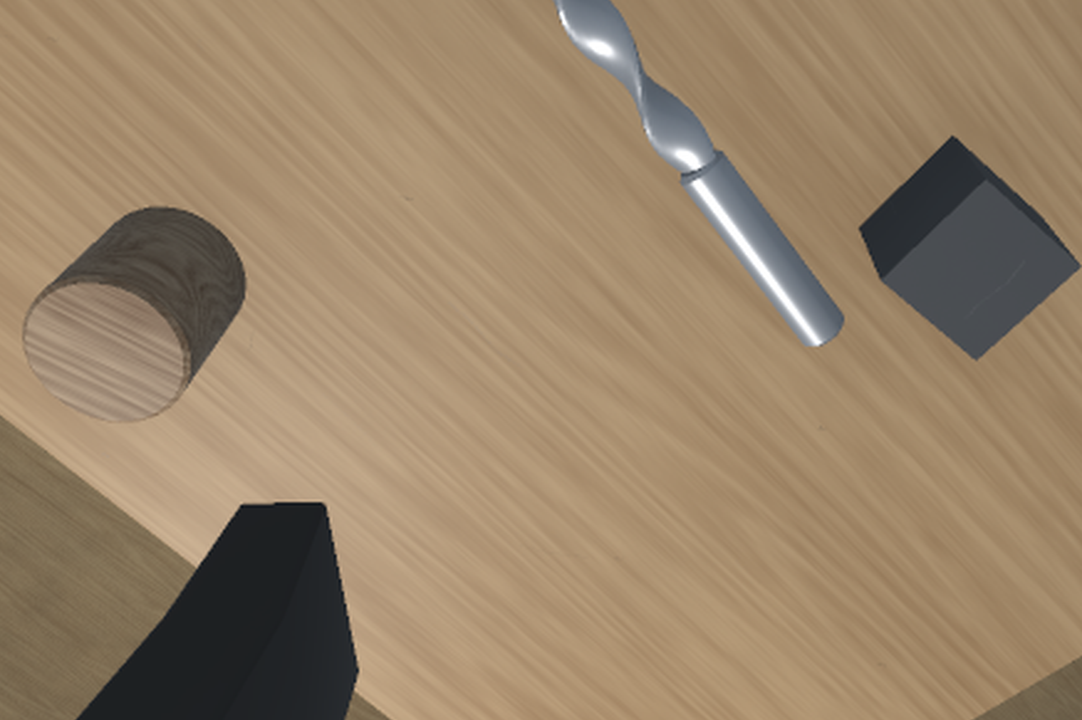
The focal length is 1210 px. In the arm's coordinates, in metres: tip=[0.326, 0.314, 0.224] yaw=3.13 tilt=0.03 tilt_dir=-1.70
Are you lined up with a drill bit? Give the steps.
Drill bit: pixel (682, 139)
Where the gripper would land: (700, 86)
Gap right in the picture ≈ -0.005 m
Gap up in the picture ≈ -0.010 m
Picture right, in the arm's axes = (cos(yaw), sin(yaw)) = (cos(3.13), sin(3.13)) = (-1.000, 0.012)
Picture up, in the arm's axes = (-sin(yaw), cos(yaw)) = (-0.012, -1.000)
Move = gap right × picture right + gap up × picture up = -0.005 × (-1.000, 0.012) + (-0.010) × (-0.012, -1.000) = (0.005, 0.010) m
New position = tip + move = (0.326, 0.314) + (0.005, 0.010) = (0.331, 0.324) m
Distance to move = √(0.005² + 0.010²) = 0.011 m
Lined up (within 0.02 m)? 0.011 < 0.02, so yes
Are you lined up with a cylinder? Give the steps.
Cylinder: pixel (134, 315)
Where the gripper would land: (700, 86)
Gap right in the picture ≈ -0.127 m
Gap up in the picture ≈ -0.033 m
Picture right, in the arm's axes = (cos(yaw), sin(yaw)) = (cos(3.13), sin(3.13)) = (-1.000, 0.012)
Picture up, in the arm's axes = (-sin(yaw), cos(yaw)) = (-0.012, -1.000)
Move = gap right × picture right + gap up × picture up = -0.127 × (-1.000, 0.012) + (-0.033) × (-0.012, -1.000) = (0.127, 0.031) m
New position = tip + move = (0.326, 0.314) + (0.127, 0.031) = (0.453, 0.345) m
Distance to move = √(0.127² + 0.031²) = 0.131 m
Lined up (within 0.02 m)? 0.131 ≥ 0.02, so no
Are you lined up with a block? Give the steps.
Block: pixel (966, 248)
Where the gripper would land: (700, 86)
Gap right in the picture ≈ 0.058 m
Gap up in the picture ≈ -0.030 m
Picture right, in the arm's axes = (cos(yaw), sin(yaw)) = (cos(3.13), sin(3.13)) = (-1.000, 0.012)
Picture up, in the arm's axes = (-sin(yaw), cos(yaw)) = (-0.012, -1.000)
Move = gap right × picture right + gap up × picture up = 0.058 × (-1.000, 0.012) + (-0.030) × (-0.012, -1.000) = (-0.058, 0.031) m
New position = tip + move = (0.326, 0.314) + (-0.058, 0.031) = (0.268, 0.345) m
Distance to move = √((-0.058)² + 0.031²) = 0.066 m
Lined up (within 0.02 m)? 0.066 ≥ 0.02, so no
